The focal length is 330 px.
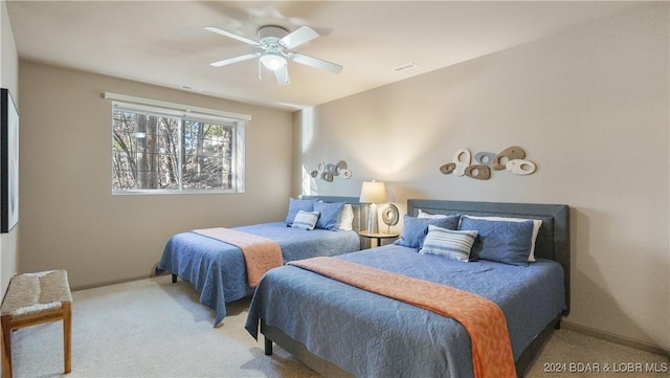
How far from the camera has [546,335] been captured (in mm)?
2482

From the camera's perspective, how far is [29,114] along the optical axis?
336 centimetres

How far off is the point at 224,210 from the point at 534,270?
3992 millimetres

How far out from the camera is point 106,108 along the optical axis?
385cm

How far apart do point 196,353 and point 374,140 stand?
310cm

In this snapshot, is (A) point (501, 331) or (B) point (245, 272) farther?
(B) point (245, 272)

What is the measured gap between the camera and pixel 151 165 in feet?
14.3

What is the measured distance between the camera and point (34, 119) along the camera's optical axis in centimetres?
339

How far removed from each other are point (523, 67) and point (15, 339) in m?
4.83

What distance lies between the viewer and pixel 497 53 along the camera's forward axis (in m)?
3.12

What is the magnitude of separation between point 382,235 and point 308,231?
922mm

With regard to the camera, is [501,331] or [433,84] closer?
[501,331]

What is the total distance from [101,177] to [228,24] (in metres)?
2.57

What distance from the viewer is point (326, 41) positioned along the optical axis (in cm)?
284

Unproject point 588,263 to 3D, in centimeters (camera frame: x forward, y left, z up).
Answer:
(266, -207, -61)

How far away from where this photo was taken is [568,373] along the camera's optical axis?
2.14 m

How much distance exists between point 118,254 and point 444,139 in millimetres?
4074

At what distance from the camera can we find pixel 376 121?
4.30m

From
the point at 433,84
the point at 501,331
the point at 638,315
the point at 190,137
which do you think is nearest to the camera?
the point at 501,331

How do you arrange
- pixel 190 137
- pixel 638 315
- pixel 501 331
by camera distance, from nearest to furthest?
pixel 501 331
pixel 638 315
pixel 190 137

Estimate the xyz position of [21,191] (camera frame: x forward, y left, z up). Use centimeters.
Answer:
(333, 321, -2)

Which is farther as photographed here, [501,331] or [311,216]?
[311,216]

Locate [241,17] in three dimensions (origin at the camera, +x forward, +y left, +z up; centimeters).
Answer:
(246, 71, 130)
